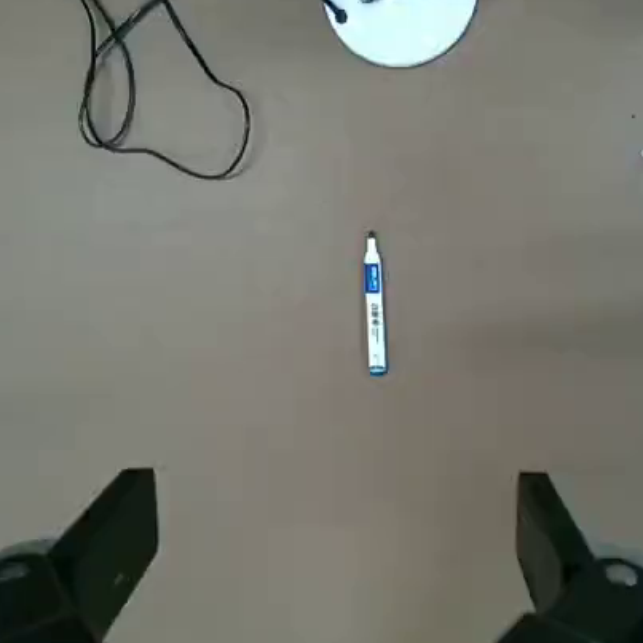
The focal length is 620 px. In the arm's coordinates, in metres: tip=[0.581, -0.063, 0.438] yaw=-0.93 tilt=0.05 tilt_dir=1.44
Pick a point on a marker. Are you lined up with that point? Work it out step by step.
Marker: pixel (375, 308)
Spot straight below the gripper: (389, 291)
Offset right in the picture ≈ -0.013 m
Offset up in the picture ≈ -0.015 m
Picture right, in the arm's axes = (cos(yaw), sin(yaw)) = (cos(-0.93), sin(-0.93)) = (0.598, -0.802)
Picture up, in the arm's axes = (-sin(yaw), cos(yaw)) = (0.802, 0.598)
Move = offset right × picture right + offset up × picture up = -0.013 × (0.598, -0.802) + (-0.015) × (0.802, 0.598) = (-0.020, 0.001) m
New position = tip + move = (0.581, -0.063) + (-0.020, 0.001) = (0.561, -0.062) m
Distance to move = √((-0.020)² + 0.001²) = 0.02002 m
Lined up (within 0.02 m)? 0.02002 ≥ 0.02, so no
